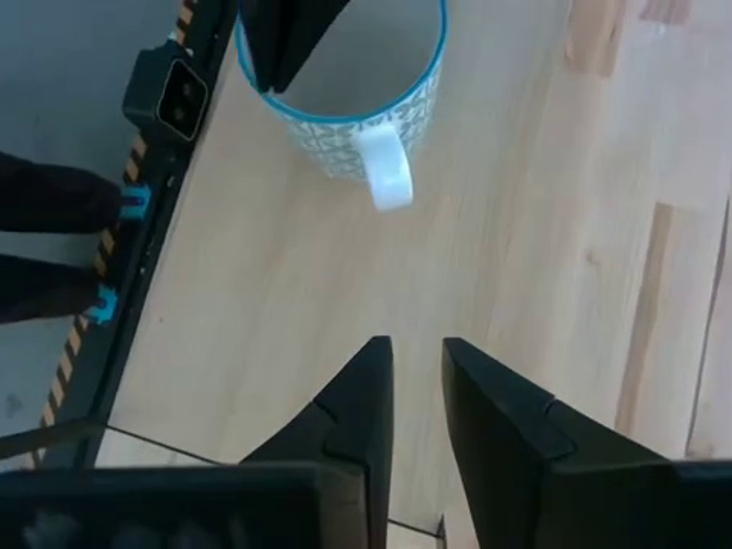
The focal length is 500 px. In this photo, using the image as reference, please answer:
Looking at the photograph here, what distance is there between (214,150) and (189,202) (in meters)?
0.04

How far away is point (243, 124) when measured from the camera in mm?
311

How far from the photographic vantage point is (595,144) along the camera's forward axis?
0.33m

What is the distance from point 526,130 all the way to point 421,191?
0.07 meters

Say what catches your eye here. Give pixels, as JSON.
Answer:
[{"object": "mug", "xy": [351, 93]}]

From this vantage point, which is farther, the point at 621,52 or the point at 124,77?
the point at 124,77

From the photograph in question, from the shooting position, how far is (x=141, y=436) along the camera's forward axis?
0.29 meters

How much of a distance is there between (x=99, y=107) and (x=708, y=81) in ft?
4.44

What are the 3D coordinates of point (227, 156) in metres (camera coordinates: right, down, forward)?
(-0.085, -0.073, 0.308)

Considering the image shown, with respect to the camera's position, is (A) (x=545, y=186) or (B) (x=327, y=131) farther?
(A) (x=545, y=186)

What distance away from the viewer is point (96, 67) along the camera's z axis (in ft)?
4.27

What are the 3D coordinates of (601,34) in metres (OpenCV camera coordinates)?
(0.165, -0.169, 0.340)

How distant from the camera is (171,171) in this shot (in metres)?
0.36

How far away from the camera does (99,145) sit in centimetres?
126.5

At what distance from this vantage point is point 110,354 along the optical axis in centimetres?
34.0

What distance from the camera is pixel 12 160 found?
92.4cm

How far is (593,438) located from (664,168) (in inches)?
12.62

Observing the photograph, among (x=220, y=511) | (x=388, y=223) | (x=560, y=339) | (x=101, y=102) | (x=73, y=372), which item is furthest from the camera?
(x=101, y=102)
